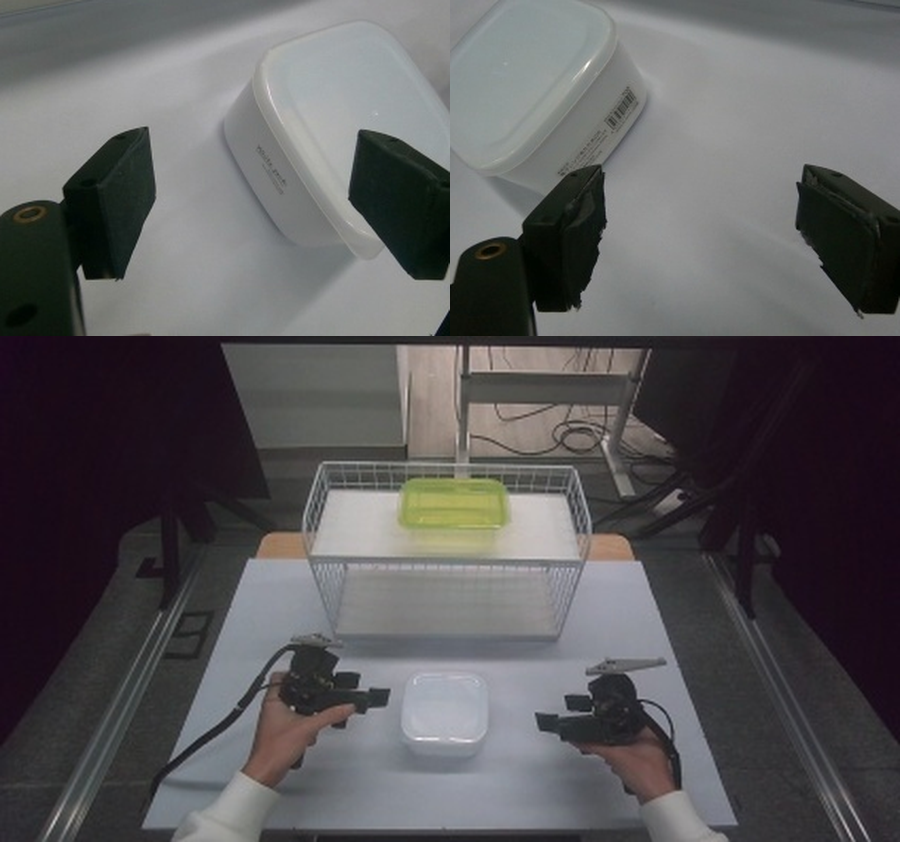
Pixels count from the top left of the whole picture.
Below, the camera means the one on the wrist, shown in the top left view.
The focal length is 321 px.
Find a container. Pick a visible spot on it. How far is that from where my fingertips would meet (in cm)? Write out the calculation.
Where the fingertips would meet: at (245, 145), depth ~ 10.8 cm
Container: at (347, 130), depth ~ 16.3 cm
Ahead = object depth - fingertip depth = 16.3 - 10.8 = 5.5 cm
Right of the fingertips ~ 5.4 cm
Down from the fingertips ~ -1.0 cm
Straight-line distance = sqrt(ahead**2 + right**2 + down**2) = sqrt(5.5**2 + 5.4**2 + (-1.0)**2) = 7.8 cm
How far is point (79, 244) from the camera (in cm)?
7.3
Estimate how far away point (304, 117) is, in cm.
15.4
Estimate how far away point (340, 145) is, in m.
0.158
